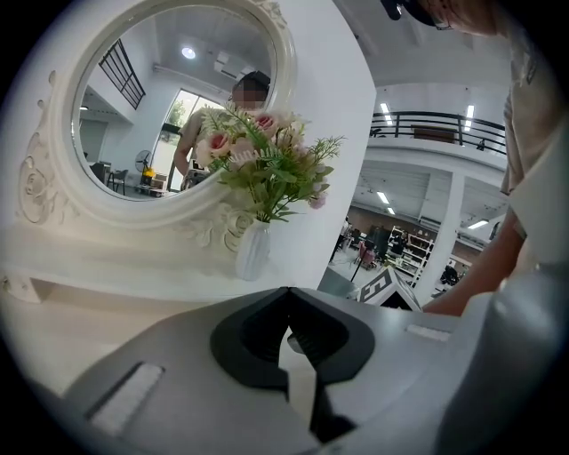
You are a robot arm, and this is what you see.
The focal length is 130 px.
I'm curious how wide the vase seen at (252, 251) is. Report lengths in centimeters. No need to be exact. The vase seen at (252, 251) is approximately 6 cm in width.
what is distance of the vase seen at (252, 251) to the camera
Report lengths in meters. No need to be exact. The range from the camera to the vase seen at (252, 251) is 0.24 m.
